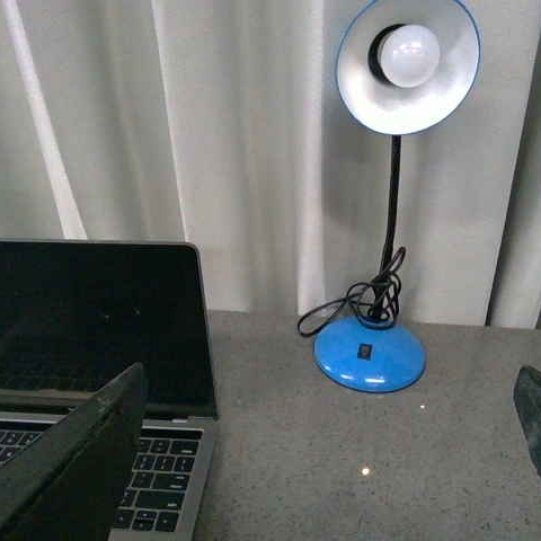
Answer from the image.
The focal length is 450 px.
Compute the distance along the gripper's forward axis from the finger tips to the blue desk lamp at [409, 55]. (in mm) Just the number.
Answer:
334
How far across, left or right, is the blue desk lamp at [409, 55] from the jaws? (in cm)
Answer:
9.3 right
